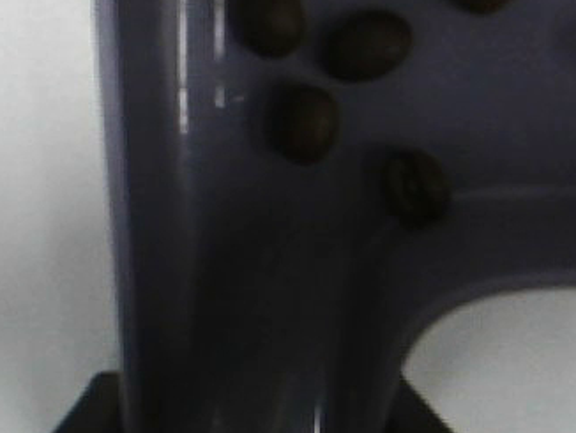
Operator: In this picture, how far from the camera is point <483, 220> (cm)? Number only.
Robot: 11
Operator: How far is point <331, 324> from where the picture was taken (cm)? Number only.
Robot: 12
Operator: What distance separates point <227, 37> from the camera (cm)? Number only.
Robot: 11
